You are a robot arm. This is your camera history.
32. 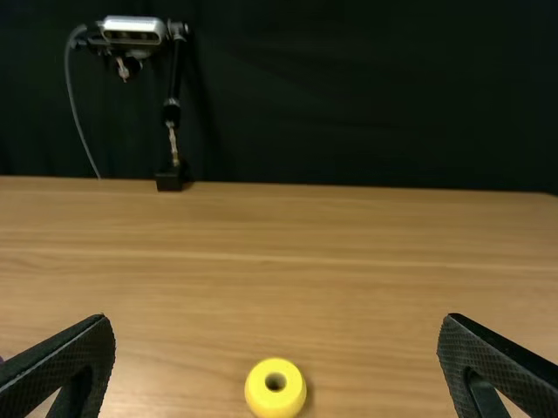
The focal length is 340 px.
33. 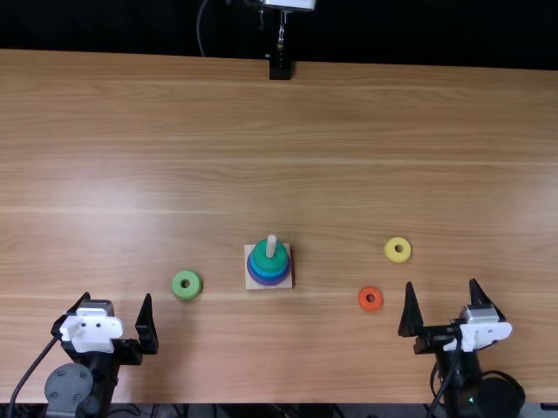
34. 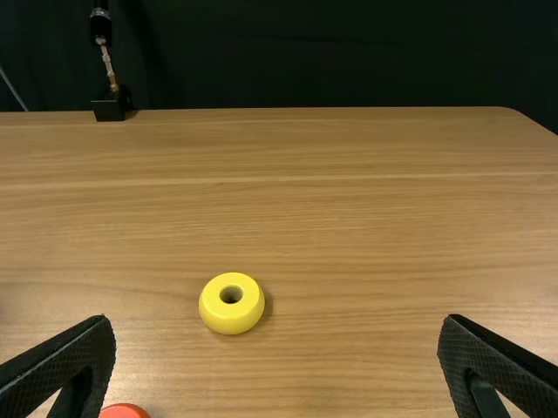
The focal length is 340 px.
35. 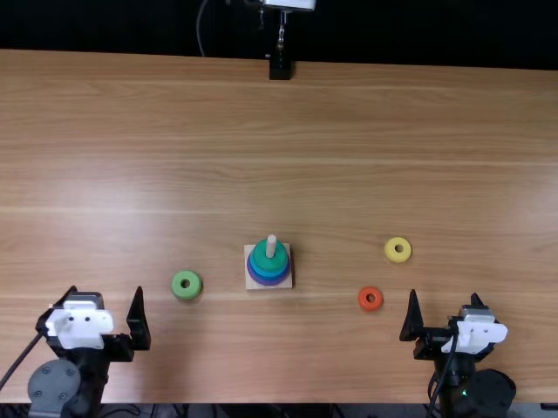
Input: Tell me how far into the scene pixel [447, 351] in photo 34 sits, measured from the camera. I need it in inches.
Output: 3.5
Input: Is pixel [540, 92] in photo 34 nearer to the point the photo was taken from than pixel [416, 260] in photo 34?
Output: no
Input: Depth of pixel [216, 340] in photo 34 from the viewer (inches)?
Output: 9.6
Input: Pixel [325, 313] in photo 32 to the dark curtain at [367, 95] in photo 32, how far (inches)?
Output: 17.7
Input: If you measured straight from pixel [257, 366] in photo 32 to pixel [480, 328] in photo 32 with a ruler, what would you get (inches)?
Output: 9.1
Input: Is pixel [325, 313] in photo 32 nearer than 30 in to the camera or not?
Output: yes
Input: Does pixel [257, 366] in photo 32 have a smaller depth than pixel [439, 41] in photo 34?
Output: yes
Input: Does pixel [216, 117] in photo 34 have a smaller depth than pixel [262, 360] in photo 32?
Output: no
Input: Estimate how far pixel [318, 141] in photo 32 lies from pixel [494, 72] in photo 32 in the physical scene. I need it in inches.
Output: 13.0
